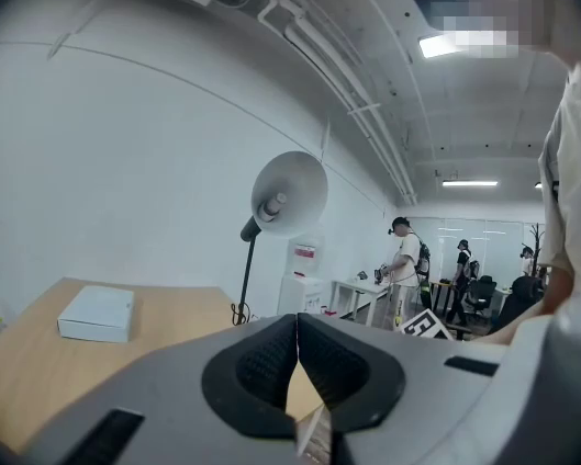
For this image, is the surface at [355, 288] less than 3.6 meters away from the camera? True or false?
True
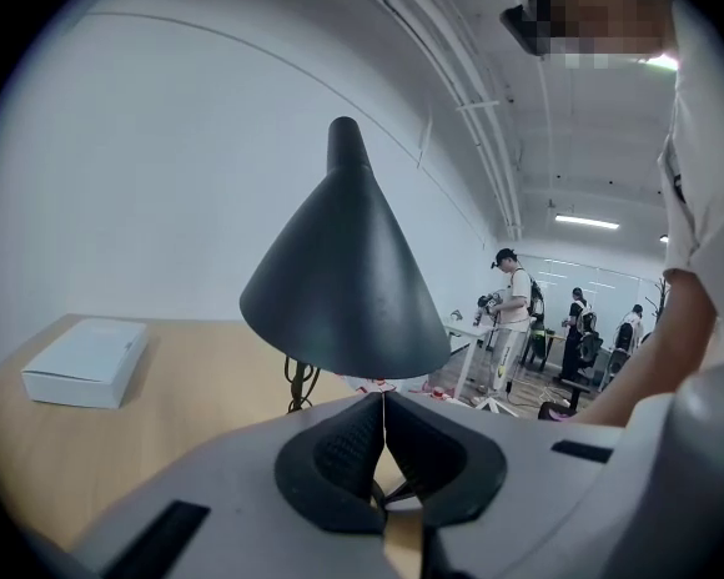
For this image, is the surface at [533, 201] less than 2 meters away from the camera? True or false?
False
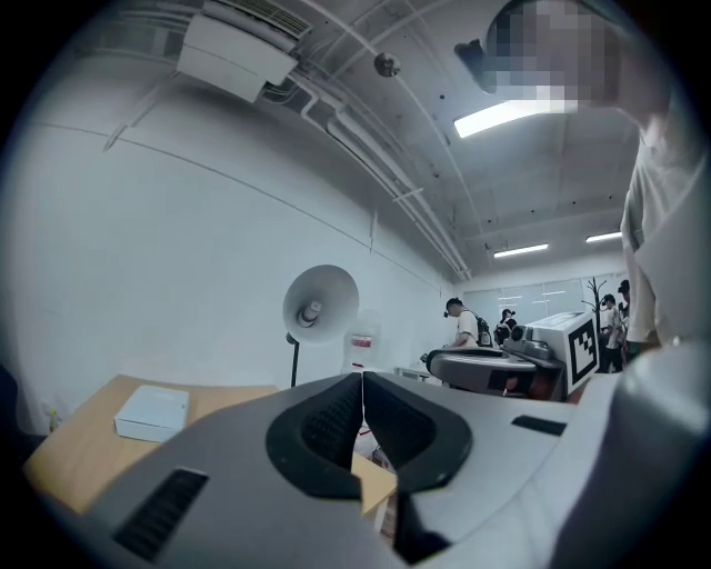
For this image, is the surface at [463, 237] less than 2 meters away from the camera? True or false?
False
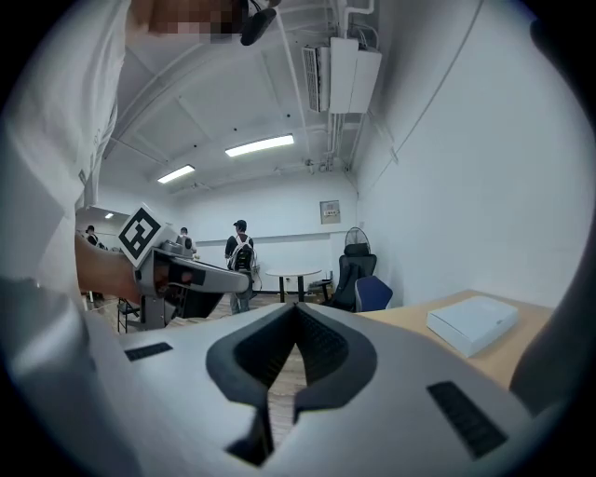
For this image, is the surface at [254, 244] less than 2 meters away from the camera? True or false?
False
